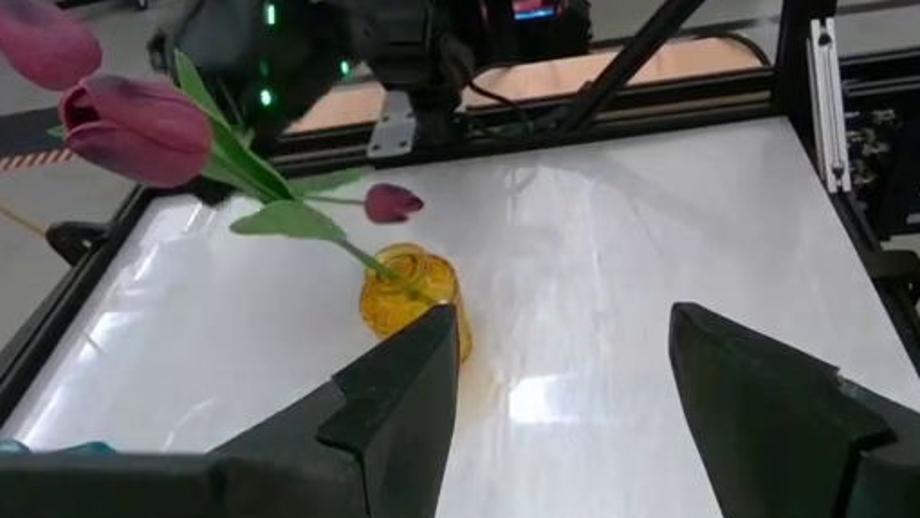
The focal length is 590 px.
If the dark magenta tulip bud at 138,132 were turned to face away from the yellow vase at 390,305, which way would it face in the image, right or left?
[A] left
[B] right
A

To decrease the gap between the dark magenta tulip bud at 138,132 and the yellow vase at 390,305 by moving only the dark magenta tulip bud at 138,132, do I sweep it left or right in the image?
[A] right
[B] left
A

Does the dark magenta tulip bud at 138,132 fail to be farther from the lens than the yellow vase at 390,305?
[A] yes
[B] no
A

